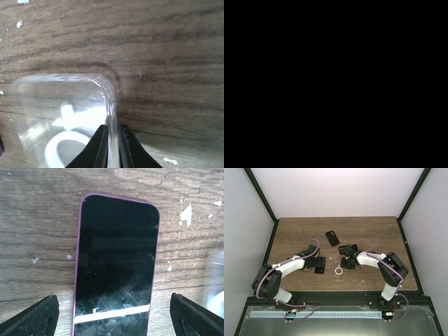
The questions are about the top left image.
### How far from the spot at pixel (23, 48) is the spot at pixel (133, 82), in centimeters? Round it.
9 centimeters

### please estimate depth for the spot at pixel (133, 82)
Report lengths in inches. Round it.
3 inches

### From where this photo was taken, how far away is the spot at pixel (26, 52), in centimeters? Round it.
11 centimeters

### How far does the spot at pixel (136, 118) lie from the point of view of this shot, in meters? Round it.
0.09 meters

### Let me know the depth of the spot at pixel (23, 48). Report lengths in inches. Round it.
4 inches

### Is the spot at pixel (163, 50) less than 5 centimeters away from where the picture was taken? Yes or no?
no

